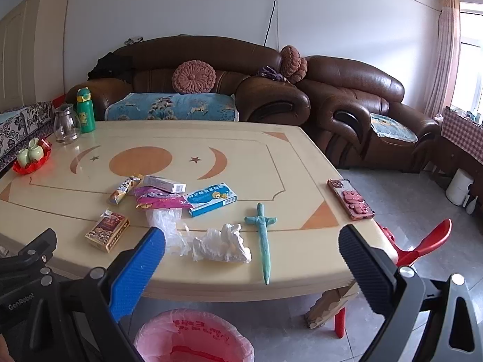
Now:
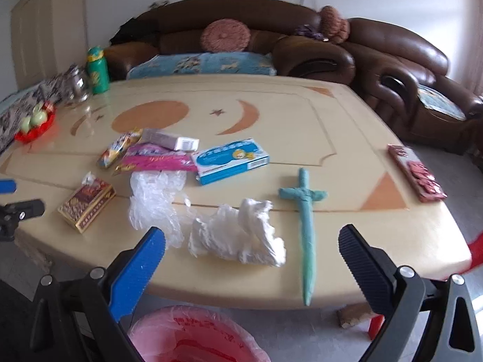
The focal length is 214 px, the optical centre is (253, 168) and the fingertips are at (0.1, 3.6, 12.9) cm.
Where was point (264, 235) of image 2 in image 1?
[238, 243]
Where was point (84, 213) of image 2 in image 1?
[110, 238]
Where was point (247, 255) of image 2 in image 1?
[229, 256]
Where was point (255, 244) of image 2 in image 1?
[233, 249]
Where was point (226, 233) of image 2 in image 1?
[214, 245]
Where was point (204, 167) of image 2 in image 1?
[194, 205]
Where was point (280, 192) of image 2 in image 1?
[245, 219]
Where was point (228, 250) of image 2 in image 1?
[218, 254]
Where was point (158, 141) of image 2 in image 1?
[158, 185]
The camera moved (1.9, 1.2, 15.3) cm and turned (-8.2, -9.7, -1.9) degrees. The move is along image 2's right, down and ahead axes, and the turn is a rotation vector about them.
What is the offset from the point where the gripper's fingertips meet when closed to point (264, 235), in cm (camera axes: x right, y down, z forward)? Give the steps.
Match in image 1: (238, 243)
Lens distortion: too large to triangulate
Depth by eye ≈ 18.4 cm
Right of the camera ≈ 1.0 cm
Down from the camera ≈ 6.0 cm
Offset = (right, down, depth) − fingertips = (1.0, 6.0, 18.4) − (0.1, 3.6, 12.9) = (0.9, 2.4, 5.5) cm
Between the fingers? no
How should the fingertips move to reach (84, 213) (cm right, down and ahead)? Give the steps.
Match in image 1: (110, 238)
Lens distortion: too large to triangulate
Depth by eye ≈ 21.9 cm
Right of the camera ≈ -23.0 cm
Down from the camera ≈ 6.0 cm
Offset = (right, down, depth) − fingertips = (-23.0, 6.0, 21.9) − (0.1, 3.6, 12.9) = (-23.1, 2.4, 9.0) cm
Between the fingers? no
